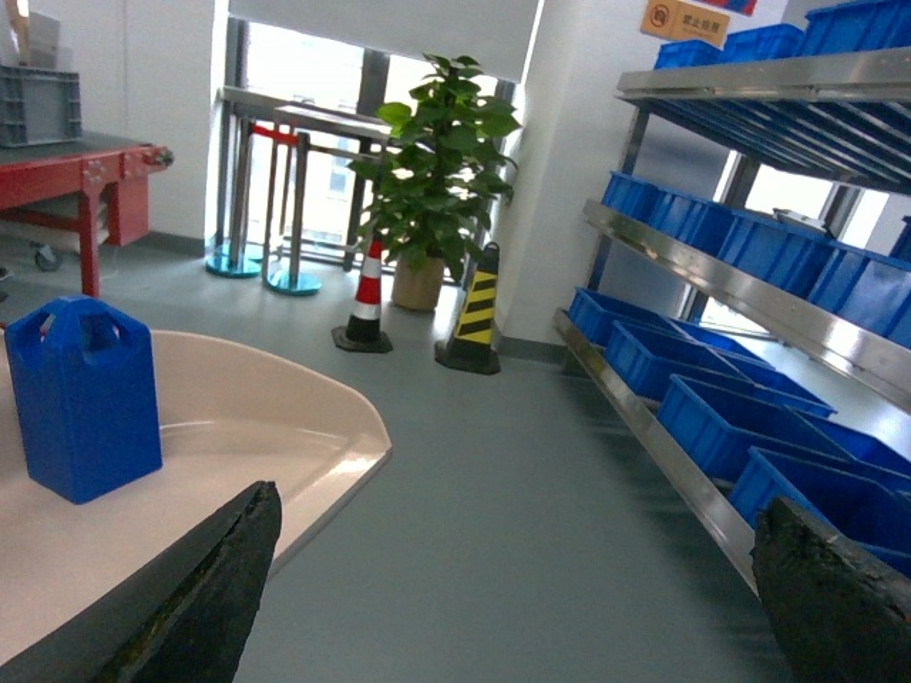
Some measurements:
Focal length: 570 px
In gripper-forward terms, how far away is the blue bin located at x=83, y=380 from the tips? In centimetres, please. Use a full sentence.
The forward distance from the fingertips along the tool axis to the blue bin located at x=83, y=380 is 13.9 centimetres.
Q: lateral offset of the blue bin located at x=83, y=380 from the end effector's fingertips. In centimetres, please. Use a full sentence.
Taken left-right from the claw, the blue bin located at x=83, y=380 is located 18.5 centimetres left.
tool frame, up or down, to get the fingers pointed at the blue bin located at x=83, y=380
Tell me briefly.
The gripper should go down.
